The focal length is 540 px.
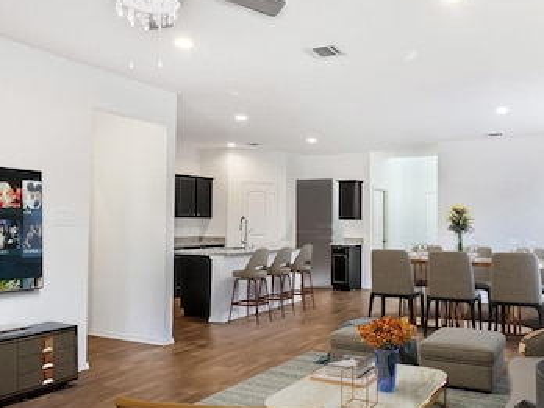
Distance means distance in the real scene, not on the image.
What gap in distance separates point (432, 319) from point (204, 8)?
17.7 ft

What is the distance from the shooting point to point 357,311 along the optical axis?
822cm

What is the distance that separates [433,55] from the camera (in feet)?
14.7

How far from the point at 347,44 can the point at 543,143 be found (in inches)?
213

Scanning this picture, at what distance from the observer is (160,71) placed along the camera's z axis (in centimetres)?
528

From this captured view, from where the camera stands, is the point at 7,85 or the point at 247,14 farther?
the point at 7,85

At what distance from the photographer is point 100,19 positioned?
395 cm

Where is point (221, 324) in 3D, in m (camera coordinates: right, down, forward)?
(-0.67, 1.61, 7.33)

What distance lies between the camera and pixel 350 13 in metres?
3.62

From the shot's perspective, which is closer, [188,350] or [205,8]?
[205,8]

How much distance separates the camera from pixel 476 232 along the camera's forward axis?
343 inches

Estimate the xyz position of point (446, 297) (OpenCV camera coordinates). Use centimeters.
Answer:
(209, 112, 638)

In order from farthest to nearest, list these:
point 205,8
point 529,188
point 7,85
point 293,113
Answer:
point 529,188
point 293,113
point 7,85
point 205,8

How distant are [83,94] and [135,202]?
1487 mm

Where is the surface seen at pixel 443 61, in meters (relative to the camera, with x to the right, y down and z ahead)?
(1.50, -1.24, 4.64)

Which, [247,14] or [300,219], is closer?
[247,14]

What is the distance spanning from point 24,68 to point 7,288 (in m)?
1.82

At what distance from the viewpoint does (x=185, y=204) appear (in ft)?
33.3

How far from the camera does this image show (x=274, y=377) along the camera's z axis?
4785 millimetres

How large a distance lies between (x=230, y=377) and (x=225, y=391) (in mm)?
419

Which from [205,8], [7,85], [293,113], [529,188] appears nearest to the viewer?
[205,8]

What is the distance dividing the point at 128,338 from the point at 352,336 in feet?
9.43

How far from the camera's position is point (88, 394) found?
14.6 ft
